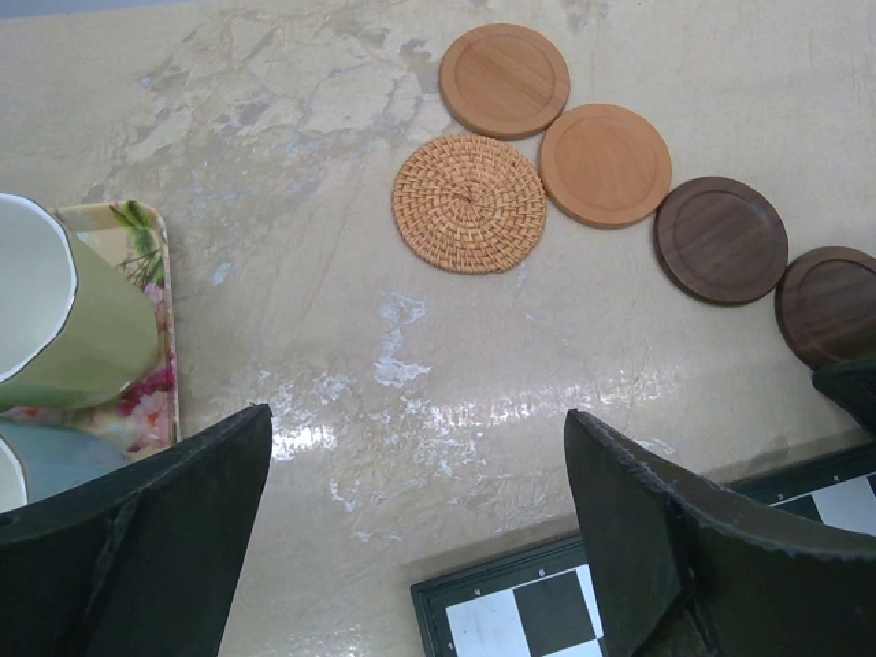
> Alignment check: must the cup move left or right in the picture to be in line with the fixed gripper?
right
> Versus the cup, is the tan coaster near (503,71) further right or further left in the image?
right
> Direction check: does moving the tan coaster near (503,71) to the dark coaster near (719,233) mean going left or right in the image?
right
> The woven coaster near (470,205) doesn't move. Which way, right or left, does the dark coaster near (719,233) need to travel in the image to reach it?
left
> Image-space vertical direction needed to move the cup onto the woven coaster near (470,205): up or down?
up
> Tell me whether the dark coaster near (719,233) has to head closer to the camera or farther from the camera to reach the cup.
closer
